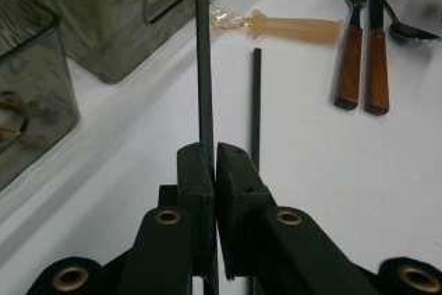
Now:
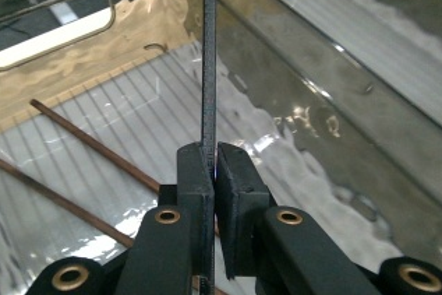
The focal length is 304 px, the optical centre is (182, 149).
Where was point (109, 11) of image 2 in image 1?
out of view
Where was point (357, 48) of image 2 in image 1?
out of view
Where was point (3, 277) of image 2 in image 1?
out of view
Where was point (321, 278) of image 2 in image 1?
on the gripper
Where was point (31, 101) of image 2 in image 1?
out of view
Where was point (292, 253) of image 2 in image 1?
on the gripper
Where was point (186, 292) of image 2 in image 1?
on the gripper
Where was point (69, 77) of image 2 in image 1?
out of view
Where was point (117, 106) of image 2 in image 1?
out of view
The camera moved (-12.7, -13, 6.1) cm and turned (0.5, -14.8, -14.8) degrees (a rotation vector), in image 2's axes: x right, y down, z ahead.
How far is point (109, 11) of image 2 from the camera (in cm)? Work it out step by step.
In image 1: out of view, so can't triangulate
Depth ~ 19.6 cm
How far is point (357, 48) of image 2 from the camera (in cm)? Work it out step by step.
In image 1: out of view, so can't triangulate
Depth ~ 24.6 cm
